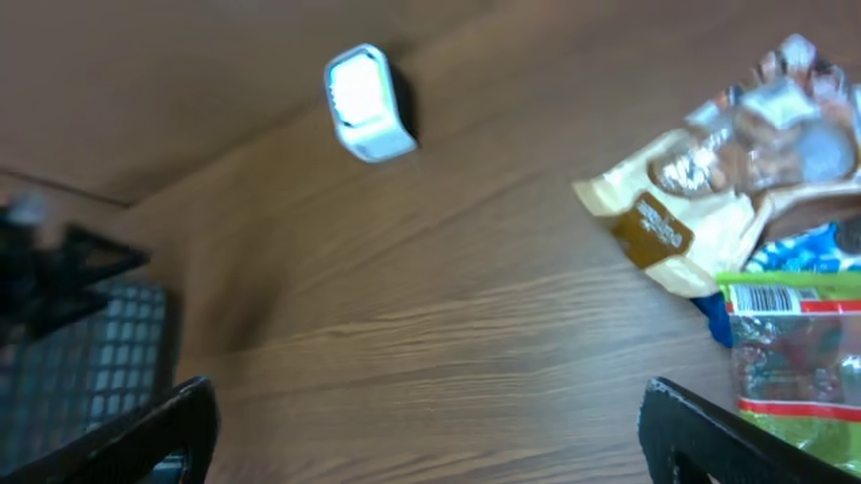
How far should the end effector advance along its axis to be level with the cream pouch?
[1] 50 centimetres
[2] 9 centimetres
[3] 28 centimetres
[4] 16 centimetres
[3] 28 centimetres

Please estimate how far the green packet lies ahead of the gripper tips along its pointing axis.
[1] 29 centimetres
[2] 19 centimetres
[2] 19 centimetres

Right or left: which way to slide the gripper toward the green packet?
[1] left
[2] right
[2] right

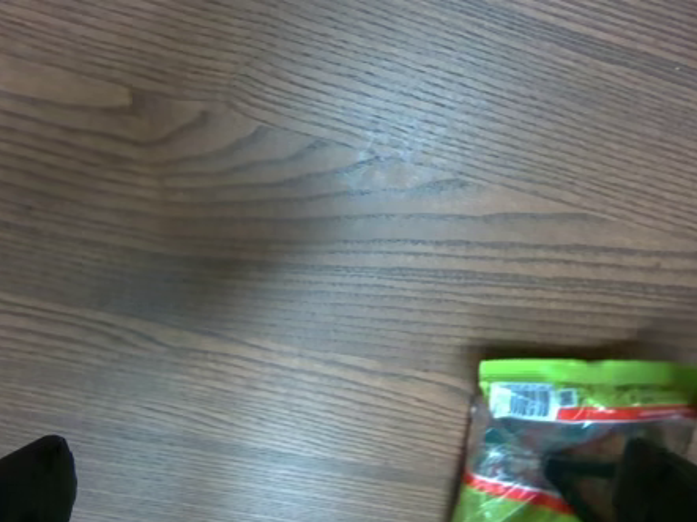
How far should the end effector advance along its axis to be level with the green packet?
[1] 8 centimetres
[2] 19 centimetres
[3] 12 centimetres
[2] 19 centimetres

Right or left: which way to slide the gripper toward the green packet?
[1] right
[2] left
[1] right

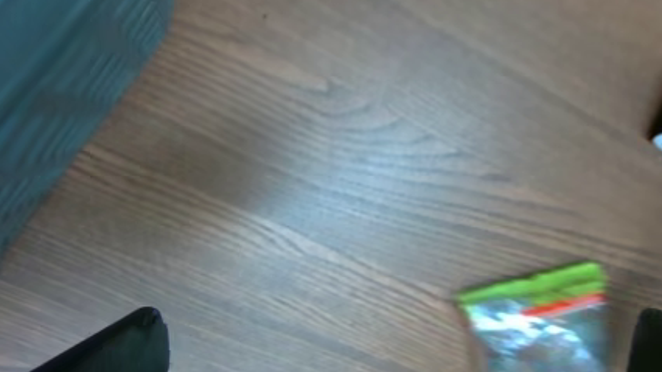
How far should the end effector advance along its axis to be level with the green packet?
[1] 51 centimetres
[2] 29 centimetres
[2] 29 centimetres

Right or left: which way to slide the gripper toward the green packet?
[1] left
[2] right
[2] right

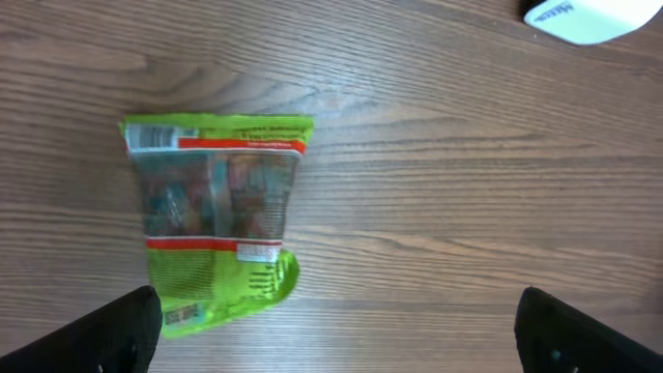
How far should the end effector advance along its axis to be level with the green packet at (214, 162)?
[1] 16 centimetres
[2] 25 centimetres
[1] 16 centimetres

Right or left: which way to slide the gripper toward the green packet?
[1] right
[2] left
[2] left

